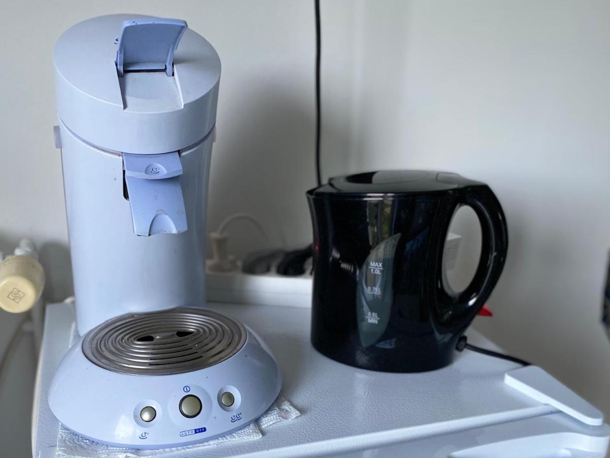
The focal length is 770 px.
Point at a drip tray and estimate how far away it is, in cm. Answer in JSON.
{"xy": [164, 341], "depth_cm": 67.9}
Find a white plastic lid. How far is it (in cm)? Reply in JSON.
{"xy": [140, 88], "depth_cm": 67.5}
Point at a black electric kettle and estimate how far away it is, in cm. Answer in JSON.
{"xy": [397, 267], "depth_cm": 74.0}
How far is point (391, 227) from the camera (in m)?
0.732
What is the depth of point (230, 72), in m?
0.976
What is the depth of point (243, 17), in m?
0.961
